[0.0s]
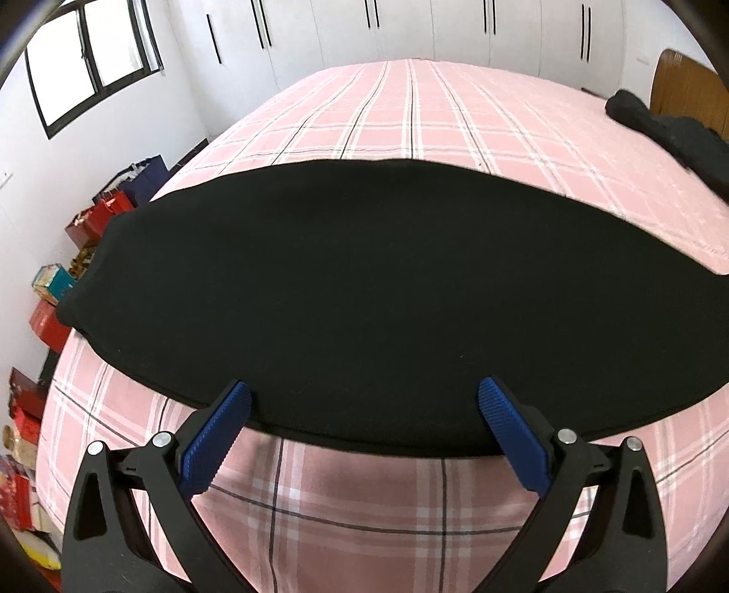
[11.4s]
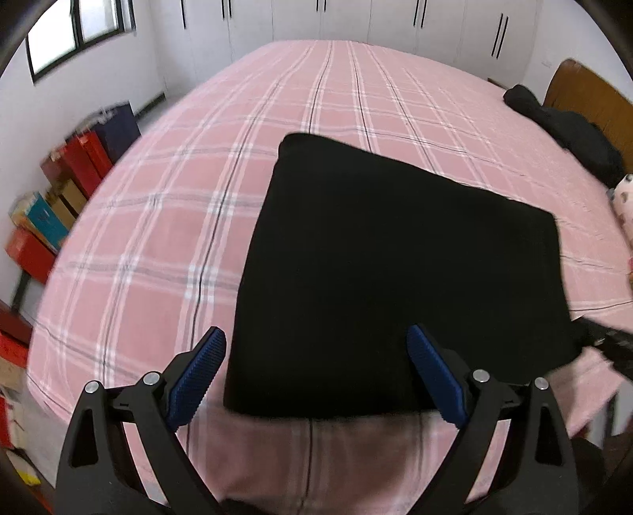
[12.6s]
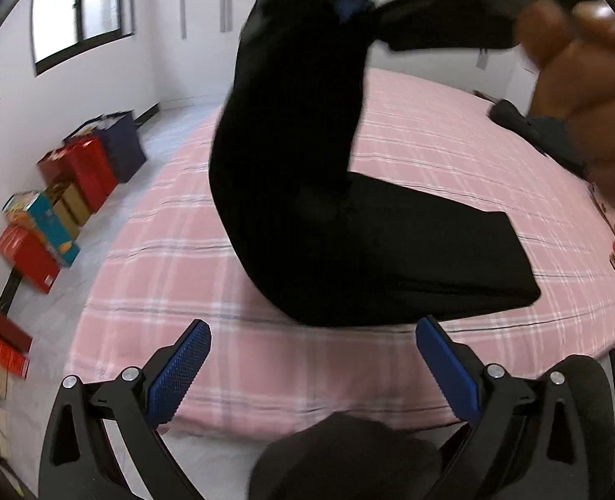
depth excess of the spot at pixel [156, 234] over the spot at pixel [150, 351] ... 3.9 in.
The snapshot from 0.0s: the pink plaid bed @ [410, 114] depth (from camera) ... 15.5 in.
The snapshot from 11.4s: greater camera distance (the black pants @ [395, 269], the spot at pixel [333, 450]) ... The black pants @ [395, 269].
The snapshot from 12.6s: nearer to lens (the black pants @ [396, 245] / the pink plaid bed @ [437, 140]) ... The black pants.
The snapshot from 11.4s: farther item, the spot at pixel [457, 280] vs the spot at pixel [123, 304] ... The spot at pixel [457, 280].
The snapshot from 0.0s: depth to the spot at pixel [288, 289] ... 7.0 in.
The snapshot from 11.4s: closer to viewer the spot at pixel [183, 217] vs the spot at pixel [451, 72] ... The spot at pixel [183, 217].
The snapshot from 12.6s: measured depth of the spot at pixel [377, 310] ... 9.5 in.
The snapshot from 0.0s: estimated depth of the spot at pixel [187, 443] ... 2.7 in.
